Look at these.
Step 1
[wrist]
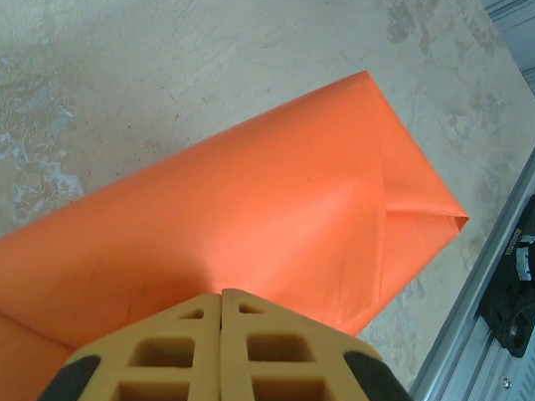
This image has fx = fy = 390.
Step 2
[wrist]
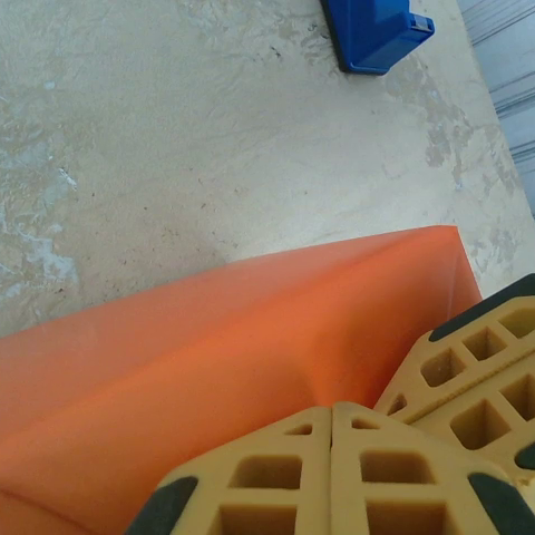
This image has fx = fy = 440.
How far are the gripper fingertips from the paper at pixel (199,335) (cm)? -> 3 centimetres
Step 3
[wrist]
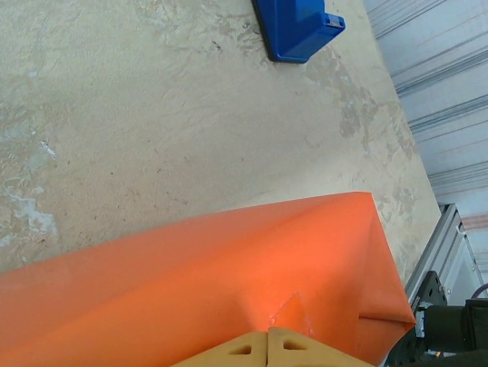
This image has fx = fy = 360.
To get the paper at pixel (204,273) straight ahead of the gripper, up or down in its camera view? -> up
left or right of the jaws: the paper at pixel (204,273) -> left
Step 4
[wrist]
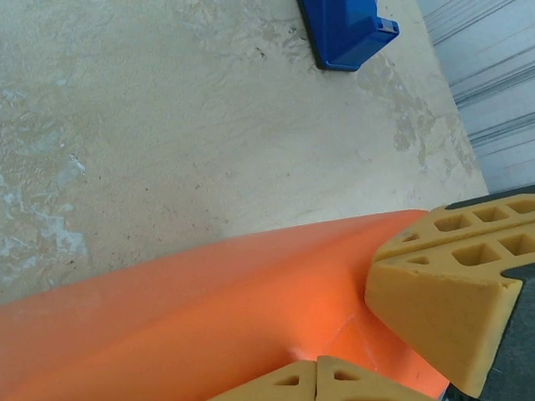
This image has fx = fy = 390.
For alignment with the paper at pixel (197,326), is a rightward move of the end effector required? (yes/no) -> no
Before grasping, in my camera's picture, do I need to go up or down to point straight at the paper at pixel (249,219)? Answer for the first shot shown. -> up
